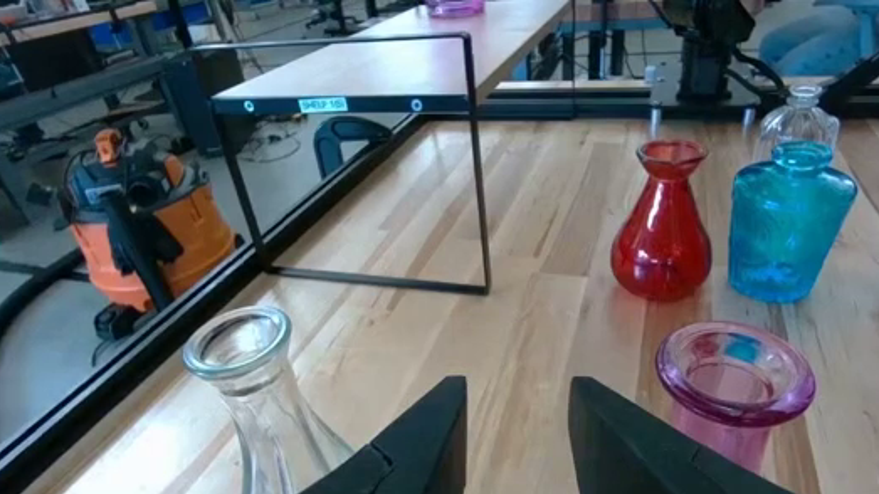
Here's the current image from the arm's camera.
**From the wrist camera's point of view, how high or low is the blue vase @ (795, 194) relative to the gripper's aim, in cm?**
0.8 up

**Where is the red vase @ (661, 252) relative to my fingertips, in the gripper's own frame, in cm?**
11.4 to the right; 3.5 down; 26.0 forward

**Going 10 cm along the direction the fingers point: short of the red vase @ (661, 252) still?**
yes

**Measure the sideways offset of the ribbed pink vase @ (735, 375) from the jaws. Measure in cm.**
5.2 to the right

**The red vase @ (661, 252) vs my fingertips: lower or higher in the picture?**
higher

